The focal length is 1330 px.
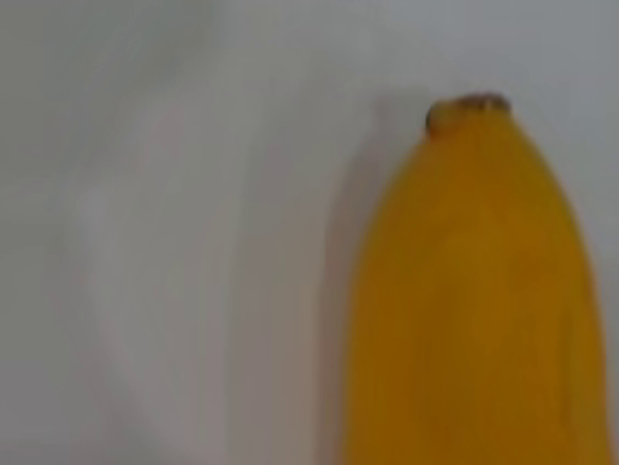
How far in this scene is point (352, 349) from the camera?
21.4 cm

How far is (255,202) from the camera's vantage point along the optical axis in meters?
0.218

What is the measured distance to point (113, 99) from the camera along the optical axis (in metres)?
0.207

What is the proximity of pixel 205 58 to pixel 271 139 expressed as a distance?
0.017 meters

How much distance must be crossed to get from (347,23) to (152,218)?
5.3cm

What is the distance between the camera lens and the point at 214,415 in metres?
0.207

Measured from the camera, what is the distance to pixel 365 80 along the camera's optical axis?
0.234m

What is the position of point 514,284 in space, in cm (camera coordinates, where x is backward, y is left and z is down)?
(-20.4, -3.0, 0.8)

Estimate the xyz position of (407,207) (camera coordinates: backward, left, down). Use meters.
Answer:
(-0.214, -0.015, -0.004)

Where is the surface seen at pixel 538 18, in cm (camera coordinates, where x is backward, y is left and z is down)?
(-26.0, -4.3, -4.0)

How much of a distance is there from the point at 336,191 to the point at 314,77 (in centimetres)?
2.0

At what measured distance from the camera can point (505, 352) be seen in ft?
0.658

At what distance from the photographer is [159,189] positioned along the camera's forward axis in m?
0.209

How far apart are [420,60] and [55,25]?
0.228ft

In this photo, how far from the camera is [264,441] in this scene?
21.1cm

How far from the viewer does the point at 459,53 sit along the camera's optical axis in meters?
0.247

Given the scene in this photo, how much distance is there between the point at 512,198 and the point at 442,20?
5.0 cm

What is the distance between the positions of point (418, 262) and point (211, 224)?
33 millimetres
